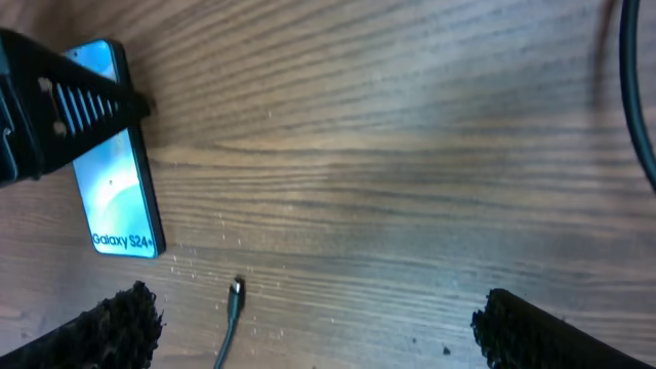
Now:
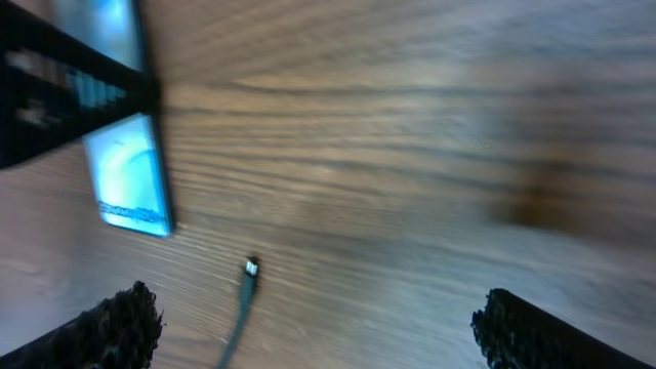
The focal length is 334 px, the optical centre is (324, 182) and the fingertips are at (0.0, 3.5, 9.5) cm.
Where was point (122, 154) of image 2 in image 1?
[114, 191]
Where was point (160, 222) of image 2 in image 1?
[149, 246]
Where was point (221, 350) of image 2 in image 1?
[214, 360]
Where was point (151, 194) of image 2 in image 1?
[140, 221]
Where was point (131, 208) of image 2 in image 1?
[121, 236]
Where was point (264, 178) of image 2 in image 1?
[243, 216]
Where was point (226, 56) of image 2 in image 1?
[207, 125]
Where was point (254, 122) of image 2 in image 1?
[233, 174]
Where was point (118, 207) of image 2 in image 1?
[109, 237]
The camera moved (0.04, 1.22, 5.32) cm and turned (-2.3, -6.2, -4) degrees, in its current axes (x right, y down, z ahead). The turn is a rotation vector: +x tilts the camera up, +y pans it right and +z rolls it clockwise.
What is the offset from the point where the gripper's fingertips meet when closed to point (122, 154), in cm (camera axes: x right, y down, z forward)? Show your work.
Same point in image 1: (114, 191)
Lens distortion: small
Without the rotation = (114, 191) rotated by (2.3, 6.2, 4) degrees = (162, 165)
Shift in x = 162 − 122 = 40 px
Pixels from centre = 162 − 324 = -162 px
Depth = (focal length × move right − pixels from centre × move ahead) ÷ shift = (334 × 0.04 − (-162) × 5.32) ÷ 40 = (13.36 − (-861.84)) ÷ 40 = 875.2 ÷ 40 = 21.9 cm
Right of the camera ≈ -13.4 cm
Down from the camera ≈ -1.9 cm
From the fingertips = (right, down, depth) − fingertips = (-13.4, -1.9, 21.9) − (0.0, 3.5, 9.5) = (-13.4, -5.4, 12.4) cm
Between the fingers? no
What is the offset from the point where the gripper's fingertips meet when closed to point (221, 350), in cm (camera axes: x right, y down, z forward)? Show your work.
Same point in image 1: (214, 360)
Lens distortion: small, but the shift is too small to rely on once the turn is undone
Estimated depth ≈ 22.2 cm
Right of the camera = (x − centre x) × depth ÷ focal length = (221 − 324) × 22.2 ÷ 334 = -6.8 cm
Down from the camera = (y − centre y) × depth ÷ focal length = (350 − 182) × 22.2 ÷ 334 = 11.2 cm
From the fingertips = (right, down, depth) − fingertips = (-6.8, 11.2, 22.2) − (0.0, 3.5, 9.5) = (-6.8, 7.7, 12.7) cm
Between the fingers? no
